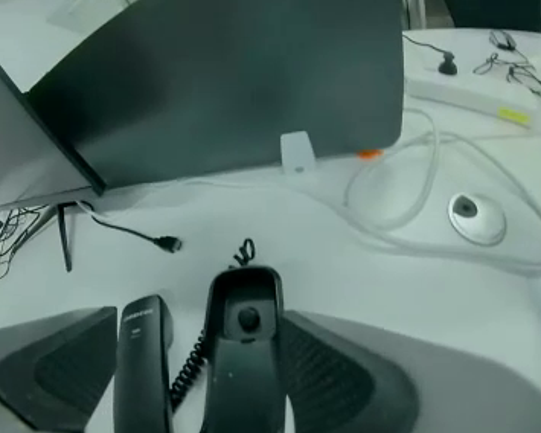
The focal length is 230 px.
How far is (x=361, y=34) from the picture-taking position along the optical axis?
181 millimetres

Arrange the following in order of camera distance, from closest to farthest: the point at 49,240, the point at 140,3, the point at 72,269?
1. the point at 140,3
2. the point at 72,269
3. the point at 49,240

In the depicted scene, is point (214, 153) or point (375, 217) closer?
point (375, 217)

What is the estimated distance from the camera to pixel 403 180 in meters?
0.262

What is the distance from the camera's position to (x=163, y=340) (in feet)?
0.544

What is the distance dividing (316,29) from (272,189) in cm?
18.3

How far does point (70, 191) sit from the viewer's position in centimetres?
20.4

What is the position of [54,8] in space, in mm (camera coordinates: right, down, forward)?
(-2574, -2836, 1401)

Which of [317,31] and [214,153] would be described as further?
[214,153]

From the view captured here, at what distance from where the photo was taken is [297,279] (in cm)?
21.8

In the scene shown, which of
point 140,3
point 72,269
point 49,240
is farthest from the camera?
point 49,240

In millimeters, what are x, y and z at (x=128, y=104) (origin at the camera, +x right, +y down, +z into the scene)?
(-175, -149, 237)

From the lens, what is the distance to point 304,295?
208mm

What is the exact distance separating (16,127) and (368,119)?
0.382 m

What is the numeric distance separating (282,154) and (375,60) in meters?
0.145

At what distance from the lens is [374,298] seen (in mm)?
195

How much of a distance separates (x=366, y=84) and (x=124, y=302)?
1.176 feet

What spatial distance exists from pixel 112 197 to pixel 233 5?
38.7 cm

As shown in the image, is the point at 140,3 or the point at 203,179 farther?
the point at 203,179

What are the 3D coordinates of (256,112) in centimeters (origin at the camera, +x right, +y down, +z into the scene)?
(-1.1, -11.7, 24.8)

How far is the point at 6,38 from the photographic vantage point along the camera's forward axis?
39.84 inches

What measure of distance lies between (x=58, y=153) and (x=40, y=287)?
284 millimetres

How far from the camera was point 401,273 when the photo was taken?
0.663 ft
